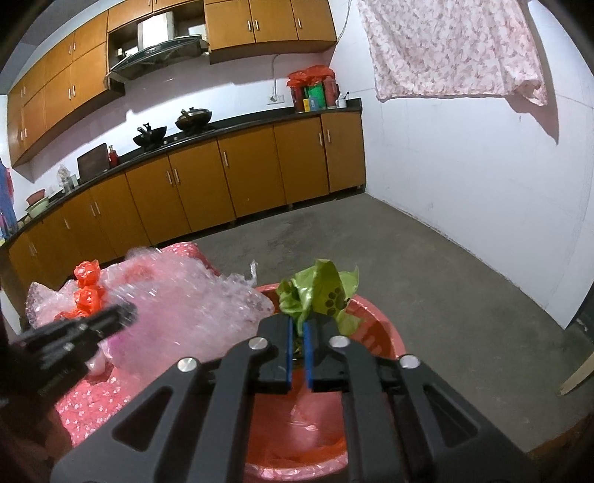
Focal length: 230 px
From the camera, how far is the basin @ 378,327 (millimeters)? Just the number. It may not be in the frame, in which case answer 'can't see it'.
257
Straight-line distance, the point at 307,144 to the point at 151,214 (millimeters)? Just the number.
1297
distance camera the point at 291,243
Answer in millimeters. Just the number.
1416
